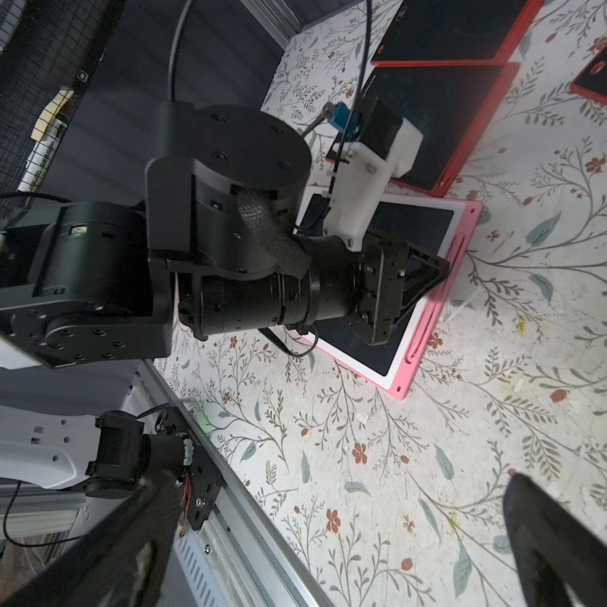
From the tips of the fingers, how far forward along the approach axis is the tablet at pixel x=434, y=222? In cm, please. Return JSON. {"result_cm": 27.8}
Is the arm lined up on the tablet at pixel x=434, y=222, give or take 5 centimetres? Return JSON. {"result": false}
